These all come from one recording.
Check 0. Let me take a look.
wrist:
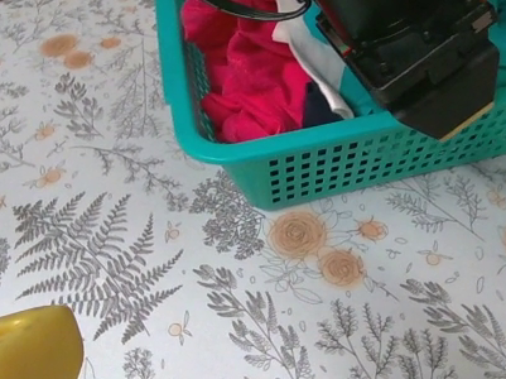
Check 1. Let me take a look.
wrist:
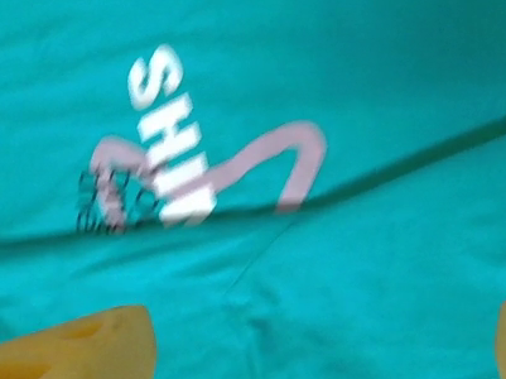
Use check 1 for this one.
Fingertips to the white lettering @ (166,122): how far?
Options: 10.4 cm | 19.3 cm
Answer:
19.3 cm
